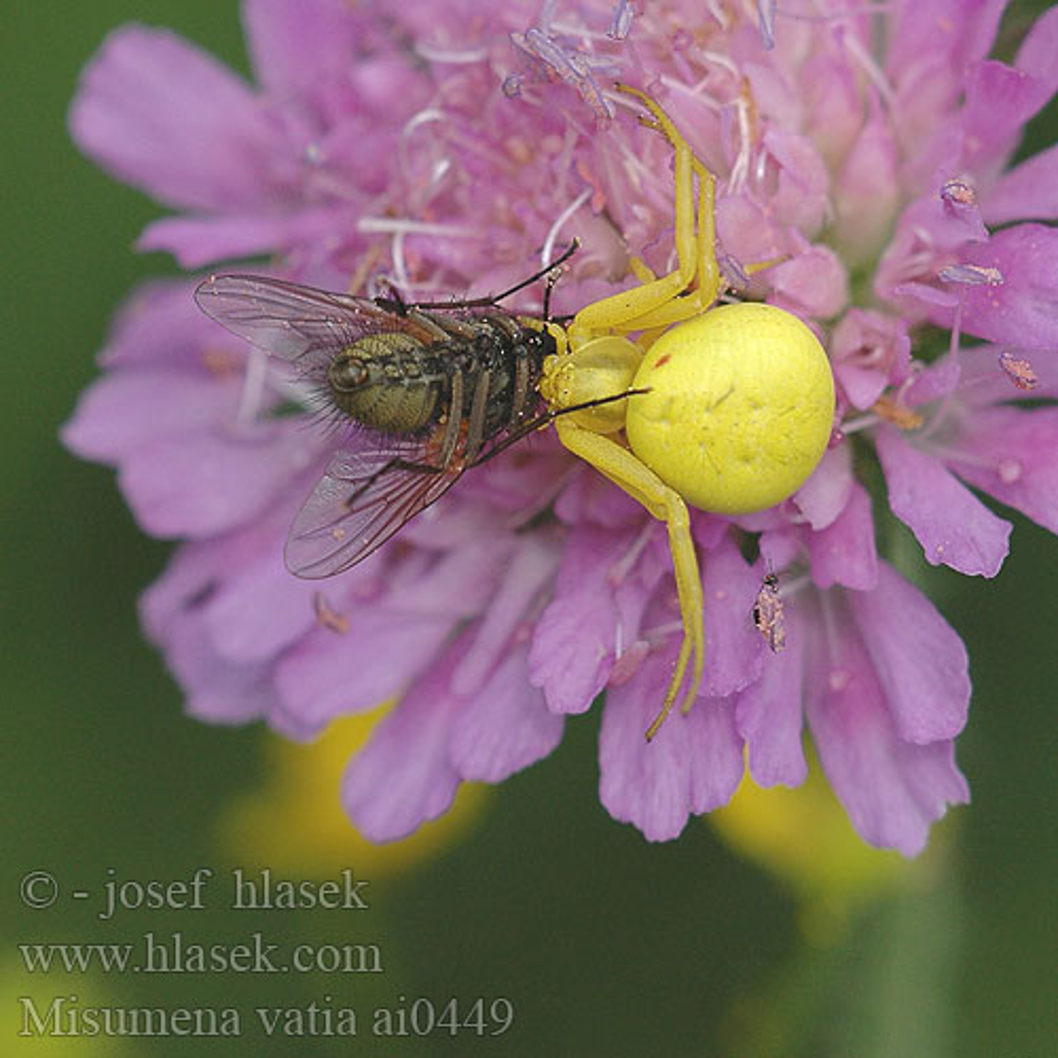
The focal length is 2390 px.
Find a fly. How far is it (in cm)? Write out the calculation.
Location: (390, 396)
Edges: (195, 299), (551, 413)
Span in the image = √((551 − 195)² + (413 − 299)²) = 374 px
Actual span ≈ 1.2 cm
Distance from the camera = focal length × actual span ÷ span in the image = 2390 × 1.2 ÷ 374 = 7.7 cm
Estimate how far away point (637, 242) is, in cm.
7.9
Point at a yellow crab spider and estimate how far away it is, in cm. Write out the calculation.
Location: (692, 396)
Edges: (648, 98), (692, 701)
Span in the image = √((692 − 648)² + (701 − 98)²) = 605 px
Actual span ≈ 1.9 cm
Distance from the camera = focal length × actual span ÷ span in the image = 2390 × 1.9 ÷ 605 = 7.5 cm
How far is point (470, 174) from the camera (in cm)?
8.3
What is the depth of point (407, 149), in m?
0.085
